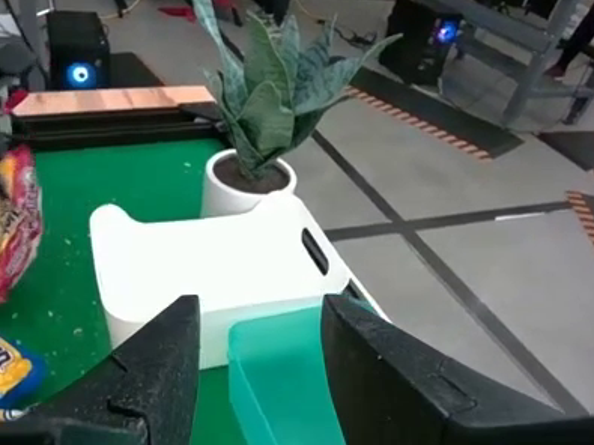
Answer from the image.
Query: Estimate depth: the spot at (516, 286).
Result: Somewhere near 207 cm.
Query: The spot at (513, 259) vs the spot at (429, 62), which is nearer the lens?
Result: The spot at (513, 259), by the look of it.
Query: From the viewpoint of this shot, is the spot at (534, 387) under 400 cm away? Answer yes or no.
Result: yes
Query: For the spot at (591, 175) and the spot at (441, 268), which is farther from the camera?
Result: Probably the spot at (591, 175).
